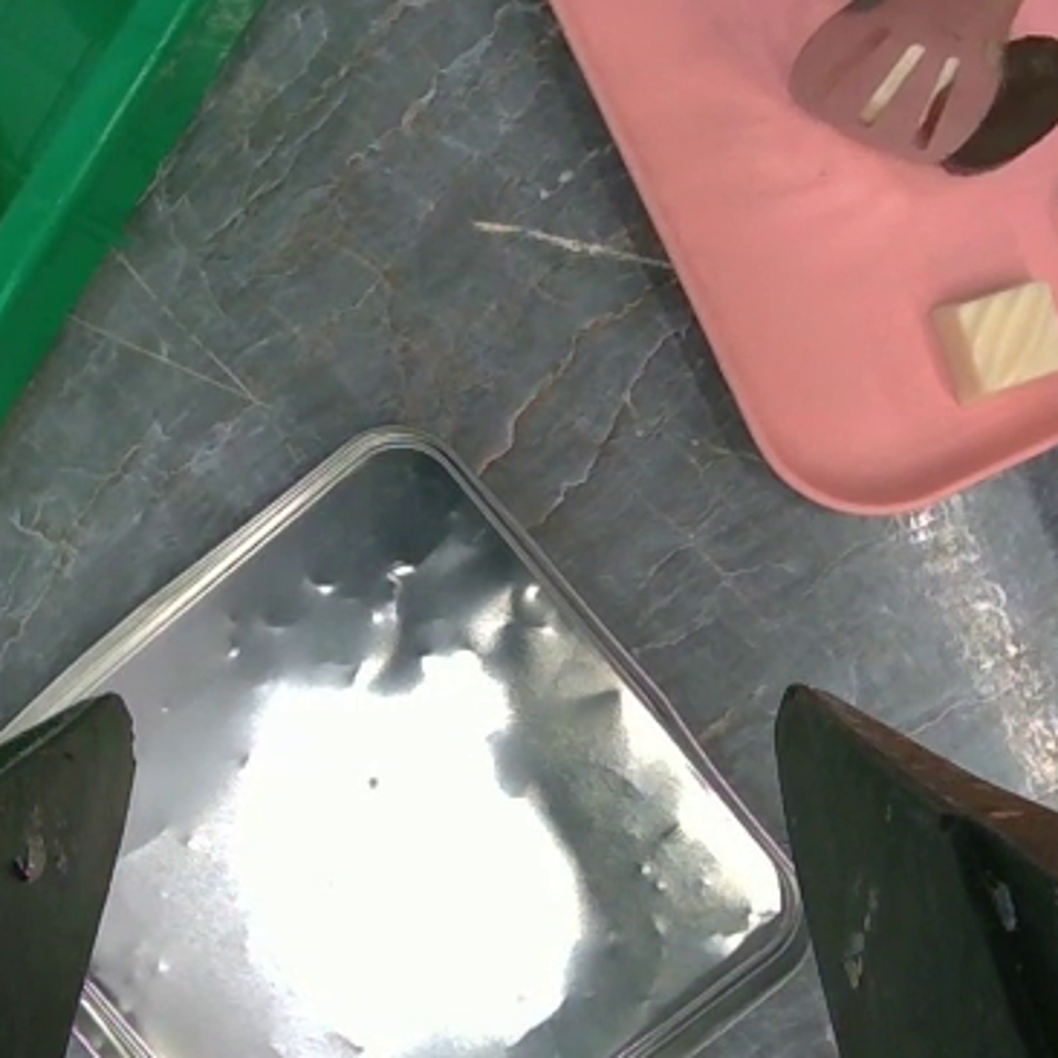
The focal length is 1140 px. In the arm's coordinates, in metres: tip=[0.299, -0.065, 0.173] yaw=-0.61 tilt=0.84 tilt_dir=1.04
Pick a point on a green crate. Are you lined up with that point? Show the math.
Green crate: pixel (73, 44)
Where the gripper would land if lowered vertically: (512, 619)
Offset right in the image ≈ -0.116 m
Offset up in the image ≈ 0.156 m
Image right, in the arm's axes = (cos(yaw), sin(yaw)) = (cos(-0.61), sin(-0.61)) = (0.820, -0.573)
Image up, in the arm's axes = (-sin(yaw), cos(yaw)) = (0.573, 0.820)
Move = offset right × image right + offset up × image up = -0.116 × (0.820, -0.573) + 0.156 × (0.573, 0.820) = (-0.006, 0.194) m
New position = tip + move = (0.299, -0.065) + (-0.006, 0.194) = (0.293, 0.129) m
Distance to move = √((-0.006)² + 0.194²) = 0.194 m
Lined up (within 0.02 m)? 0.194 ≥ 0.02, so no
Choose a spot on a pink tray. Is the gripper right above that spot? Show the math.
Pink tray: pixel (816, 247)
Where the gripper would land if lowered vertically: (512, 619)
Offset right in the image ≈ 0.080 m
Offset up in the image ≈ 0.096 m
Image right, in the arm's axes = (cos(yaw), sin(yaw)) = (cos(-0.61), sin(-0.61)) = (0.820, -0.573)
Image up, in the arm's axes = (-sin(yaw), cos(yaw)) = (0.573, 0.820)
Move = offset right × image right + offset up × image up = 0.080 × (0.820, -0.573) + 0.096 × (0.573, 0.820) = (0.121, 0.033) m
New position = tip + move = (0.299, -0.065) + (0.121, 0.033) = (0.420, -0.032) m
Distance to move = √(0.121² + 0.033²) = 0.125 m
Lined up (within 0.02 m)? 0.125 ≥ 0.02, so no
